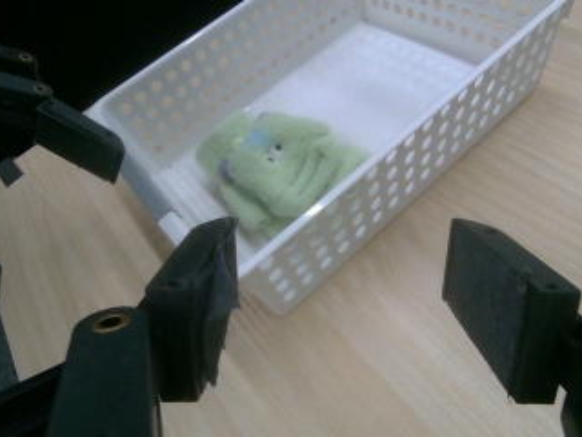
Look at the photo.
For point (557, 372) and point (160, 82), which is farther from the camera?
Point (160, 82)
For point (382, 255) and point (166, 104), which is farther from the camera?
Point (166, 104)
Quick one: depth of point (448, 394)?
Approx. 20.6 cm
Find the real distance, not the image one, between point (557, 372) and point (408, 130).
Approx. 15.3 cm
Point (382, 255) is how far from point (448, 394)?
Approx. 8.9 cm
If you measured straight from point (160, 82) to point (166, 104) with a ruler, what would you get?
Approx. 1.9 cm
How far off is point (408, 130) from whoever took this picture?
Approx. 20.3 cm
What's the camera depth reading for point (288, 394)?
Approx. 23.0 cm
